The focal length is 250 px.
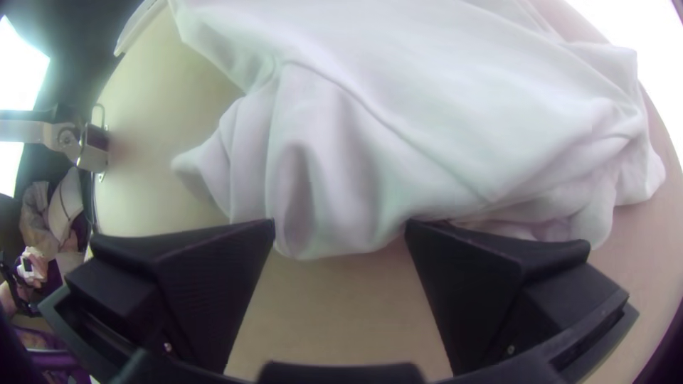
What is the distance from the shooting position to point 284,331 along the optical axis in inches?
6.09

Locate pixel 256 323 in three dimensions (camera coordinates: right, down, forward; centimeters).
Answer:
(-7.1, 13.2, 16.1)

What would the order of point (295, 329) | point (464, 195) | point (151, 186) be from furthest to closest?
point (151, 186) → point (295, 329) → point (464, 195)

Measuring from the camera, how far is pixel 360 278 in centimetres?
15.3

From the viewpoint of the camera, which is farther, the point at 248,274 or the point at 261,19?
the point at 261,19

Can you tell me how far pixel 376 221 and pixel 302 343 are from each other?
0.133m

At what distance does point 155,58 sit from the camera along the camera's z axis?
0.304m

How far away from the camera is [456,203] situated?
0.088 meters

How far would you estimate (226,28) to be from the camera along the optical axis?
14.4 centimetres

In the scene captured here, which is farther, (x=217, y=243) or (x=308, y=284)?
(x=308, y=284)

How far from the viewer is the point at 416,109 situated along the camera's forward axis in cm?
10.5

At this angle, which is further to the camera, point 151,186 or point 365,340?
point 151,186

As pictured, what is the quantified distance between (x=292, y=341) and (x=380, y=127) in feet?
0.564

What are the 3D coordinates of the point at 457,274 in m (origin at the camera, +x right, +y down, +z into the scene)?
(0.037, 0.036, 0.067)

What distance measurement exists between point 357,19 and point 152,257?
0.167 metres

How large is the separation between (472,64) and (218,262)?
15.2cm

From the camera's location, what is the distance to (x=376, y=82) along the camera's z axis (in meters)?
0.116

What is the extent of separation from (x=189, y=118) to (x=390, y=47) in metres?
0.224

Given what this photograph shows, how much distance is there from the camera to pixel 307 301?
158mm

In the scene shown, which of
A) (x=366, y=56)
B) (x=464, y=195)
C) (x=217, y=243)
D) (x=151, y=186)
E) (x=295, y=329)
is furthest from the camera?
(x=151, y=186)

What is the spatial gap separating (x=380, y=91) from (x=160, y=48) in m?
0.430

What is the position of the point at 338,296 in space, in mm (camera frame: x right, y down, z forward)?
(-3, 94, 154)

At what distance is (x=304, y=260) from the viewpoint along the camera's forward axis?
16.6 cm
